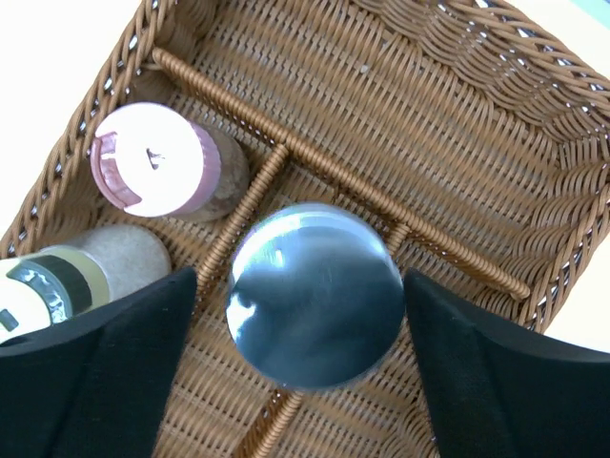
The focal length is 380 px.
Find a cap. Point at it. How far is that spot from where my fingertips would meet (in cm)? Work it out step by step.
Where the fingertips would meet: pixel (298, 274), depth ≈ 14.9 cm
Cap: pixel (155, 161), depth ≈ 15.2 cm
Forward = object depth - fingertip depth = 15.2 - 14.9 = 0.3 cm
Right of the fingertips ≈ -5.9 cm
Down from the fingertips ≈ -4.5 cm
Distance = sqrt(forward^2 + right^2 + down^2) = sqrt(0.3^2 + (-5.9)^2 + (-4.5)^2) = 7.4 cm
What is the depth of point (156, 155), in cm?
15.2
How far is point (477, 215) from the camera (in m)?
0.27
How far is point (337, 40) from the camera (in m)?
0.26
